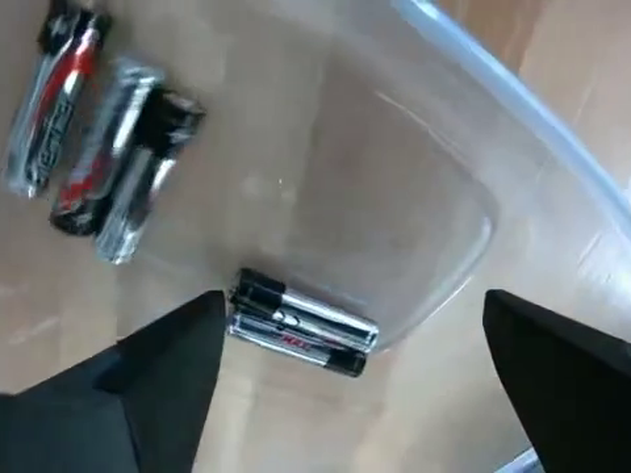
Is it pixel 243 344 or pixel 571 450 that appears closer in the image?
pixel 571 450

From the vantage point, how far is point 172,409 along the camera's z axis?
0.076 m

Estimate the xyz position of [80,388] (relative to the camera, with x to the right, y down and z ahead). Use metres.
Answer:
(-0.033, 0.021, 0.061)

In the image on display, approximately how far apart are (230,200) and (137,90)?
3.3 cm

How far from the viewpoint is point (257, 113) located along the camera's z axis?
0.326 feet

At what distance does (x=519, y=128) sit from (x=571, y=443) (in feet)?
0.233

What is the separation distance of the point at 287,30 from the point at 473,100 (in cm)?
4.6

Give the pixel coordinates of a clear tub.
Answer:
[560, 145]

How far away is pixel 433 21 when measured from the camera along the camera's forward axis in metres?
0.092

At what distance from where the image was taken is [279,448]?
15.9cm

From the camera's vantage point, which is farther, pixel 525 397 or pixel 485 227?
pixel 485 227

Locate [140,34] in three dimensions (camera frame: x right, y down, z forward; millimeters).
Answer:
(-37, -42, 90)

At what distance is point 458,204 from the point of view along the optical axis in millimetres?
114

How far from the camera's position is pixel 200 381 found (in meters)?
0.088

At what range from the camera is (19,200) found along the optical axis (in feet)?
0.347

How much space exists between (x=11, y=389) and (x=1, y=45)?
0.343 feet

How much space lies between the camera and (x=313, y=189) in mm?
110

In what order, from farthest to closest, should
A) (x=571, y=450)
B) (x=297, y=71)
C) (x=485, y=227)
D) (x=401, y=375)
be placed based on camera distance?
(x=401, y=375) > (x=485, y=227) > (x=297, y=71) > (x=571, y=450)
